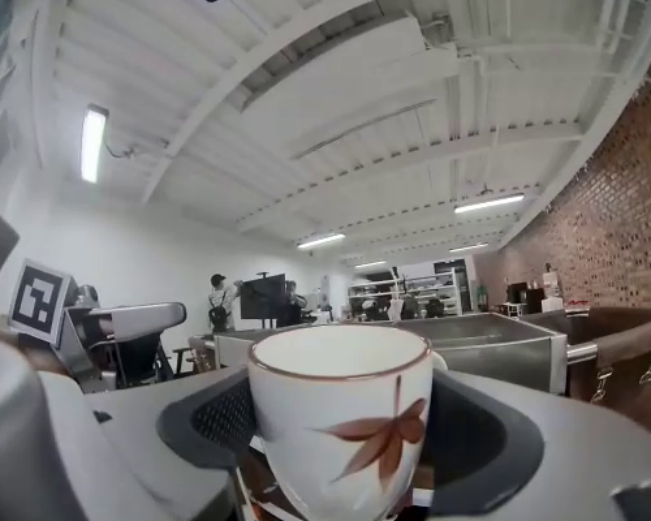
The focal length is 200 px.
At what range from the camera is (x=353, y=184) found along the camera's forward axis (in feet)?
8.56

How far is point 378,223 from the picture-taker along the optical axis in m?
4.24

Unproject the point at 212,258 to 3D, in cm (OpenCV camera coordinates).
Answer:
(-211.2, -4.5, 346.8)

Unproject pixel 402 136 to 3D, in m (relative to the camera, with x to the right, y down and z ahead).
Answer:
(0.862, -1.442, 1.946)

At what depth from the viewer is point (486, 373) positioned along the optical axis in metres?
0.18

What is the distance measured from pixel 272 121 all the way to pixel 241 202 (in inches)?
81.26

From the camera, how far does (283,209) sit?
3287 mm

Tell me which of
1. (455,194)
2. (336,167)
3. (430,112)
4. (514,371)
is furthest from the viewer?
(455,194)

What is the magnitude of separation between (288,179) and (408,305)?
107.44 inches

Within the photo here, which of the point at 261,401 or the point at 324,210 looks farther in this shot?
the point at 324,210

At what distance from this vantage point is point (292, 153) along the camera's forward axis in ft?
6.07

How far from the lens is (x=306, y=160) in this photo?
7.783ft

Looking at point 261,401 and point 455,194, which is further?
point 455,194

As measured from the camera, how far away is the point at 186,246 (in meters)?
3.10

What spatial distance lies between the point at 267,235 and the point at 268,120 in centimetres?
336.7

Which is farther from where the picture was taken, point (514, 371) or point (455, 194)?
point (455, 194)

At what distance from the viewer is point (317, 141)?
171.2 cm

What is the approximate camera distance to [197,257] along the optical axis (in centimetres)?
323.1

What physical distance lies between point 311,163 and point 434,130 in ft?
5.07

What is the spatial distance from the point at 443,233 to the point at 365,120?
12.774 feet

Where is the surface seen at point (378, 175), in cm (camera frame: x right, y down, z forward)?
(67.9, -113.1, 241.8)

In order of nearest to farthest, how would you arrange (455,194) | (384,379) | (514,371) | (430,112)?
1. (384,379)
2. (514,371)
3. (430,112)
4. (455,194)

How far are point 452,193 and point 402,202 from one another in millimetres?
947
